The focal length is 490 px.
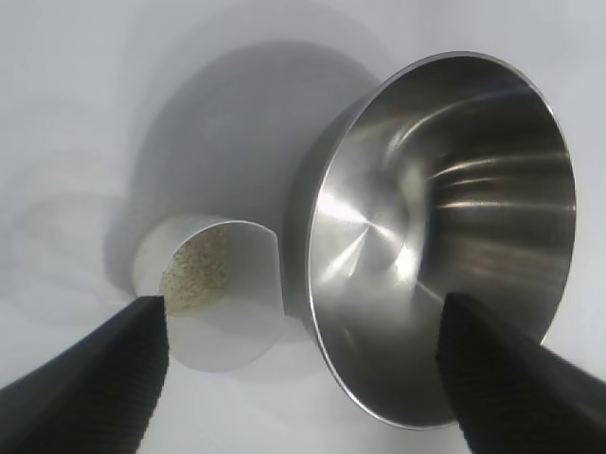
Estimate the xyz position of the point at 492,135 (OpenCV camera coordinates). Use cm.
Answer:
(11.8, -5.1, 31.6)

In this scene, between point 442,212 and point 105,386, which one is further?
point 442,212

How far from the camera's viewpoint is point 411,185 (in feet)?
1.219

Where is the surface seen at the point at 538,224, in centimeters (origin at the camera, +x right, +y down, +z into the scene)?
(15.1, 0.7, 32.4)

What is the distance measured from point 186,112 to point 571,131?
0.373 meters

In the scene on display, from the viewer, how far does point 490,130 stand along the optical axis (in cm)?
31.3

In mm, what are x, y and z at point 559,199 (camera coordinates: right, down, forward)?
(156, -10, 308)

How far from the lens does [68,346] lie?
0.272 m

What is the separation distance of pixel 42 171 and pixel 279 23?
171mm

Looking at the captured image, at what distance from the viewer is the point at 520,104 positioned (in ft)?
0.929

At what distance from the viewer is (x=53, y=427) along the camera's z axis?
0.231 ft

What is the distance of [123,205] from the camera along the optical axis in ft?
0.918

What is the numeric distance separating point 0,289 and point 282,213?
0.167 meters

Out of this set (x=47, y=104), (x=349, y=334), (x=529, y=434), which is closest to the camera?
(x=529, y=434)

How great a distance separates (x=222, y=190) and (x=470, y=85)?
162 millimetres

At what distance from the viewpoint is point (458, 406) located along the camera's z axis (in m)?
0.112

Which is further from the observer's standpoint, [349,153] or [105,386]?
[349,153]

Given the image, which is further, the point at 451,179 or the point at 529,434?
the point at 451,179

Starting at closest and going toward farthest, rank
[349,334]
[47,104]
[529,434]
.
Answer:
[529,434] < [47,104] < [349,334]

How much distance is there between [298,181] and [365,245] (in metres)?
0.075

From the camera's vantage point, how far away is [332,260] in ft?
1.159

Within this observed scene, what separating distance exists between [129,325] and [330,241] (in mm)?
256

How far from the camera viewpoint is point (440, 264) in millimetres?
374
